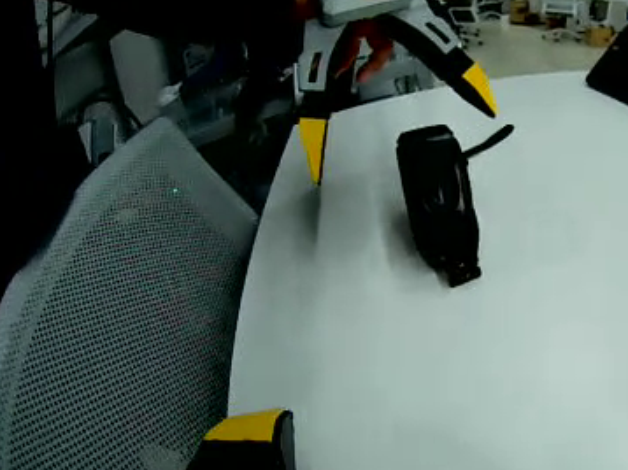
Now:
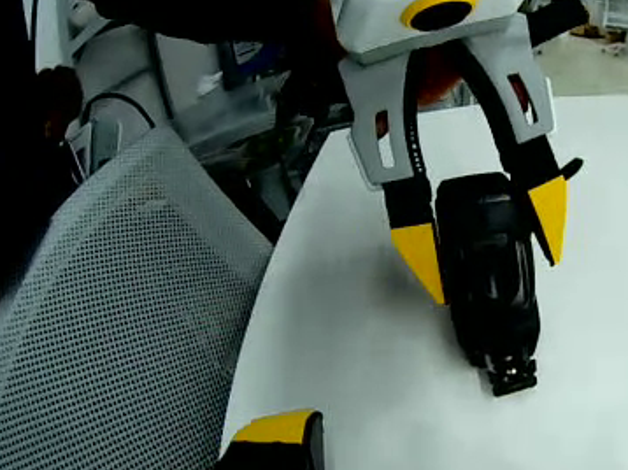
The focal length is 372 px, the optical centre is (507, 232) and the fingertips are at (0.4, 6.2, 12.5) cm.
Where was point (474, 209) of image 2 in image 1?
[424, 144]
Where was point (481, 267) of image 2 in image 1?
[432, 183]
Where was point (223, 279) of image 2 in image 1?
[218, 249]
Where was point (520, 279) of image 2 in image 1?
[460, 193]
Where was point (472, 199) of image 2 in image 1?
[422, 138]
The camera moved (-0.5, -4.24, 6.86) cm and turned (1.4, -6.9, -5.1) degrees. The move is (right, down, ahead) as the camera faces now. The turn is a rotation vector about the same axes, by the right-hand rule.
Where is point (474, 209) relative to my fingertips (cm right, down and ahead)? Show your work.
Same point in image 1: (424, 144)
Lens distortion: too large to triangulate
Depth by eye ≈ 17.1 cm
Right of the camera = (x - centre x) · depth / focal length = (474 - 507) · 17.1 / 372 = -1.5 cm
Down from the camera = (y - centre y) · depth / focal length = (209 - 232) · 17.1 / 372 = -1.1 cm
From the fingertips = (right, down, depth) - fingertips = (-1.5, -1.1, 17.1) - (0.4, 6.2, 12.5) = (-1.9, -7.3, 4.6) cm
Is that point where the fingertips would close? no
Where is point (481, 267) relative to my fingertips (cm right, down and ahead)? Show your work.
Same point in image 1: (432, 183)
Lens distortion: small
Without the rotation = (432, 183) rotated by (-1.4, 6.9, 5.1) degrees = (482, 189)
Disparity in y = 189 - 267 = -78 px
Pixels from centre = 189 - 232 = -43 px
Depth = (focal length · move down - pixels from centre · move ahead) / disparity = (372 · (-4.24) - (-43) · 6.86) / (-78) = (-1577.28 - (-294.98)) / (-78) = -1282.3 / (-78) = 16.4 cm
Right of the camera = (x - centre x) · depth / focal length = (481 - 507) · 16.4 / 372 = -1.1 cm
Down from the camera = (y - centre y) · depth / focal length = (267 - 232) · 16.4 / 372 = 1.5 cm
From the fingertips = (right, down, depth) - fingertips = (-1.1, 1.5, 16.4) - (0.4, 6.2, 12.5) = (-1.5, -4.7, 3.9) cm
Is that point where the fingertips would close? no
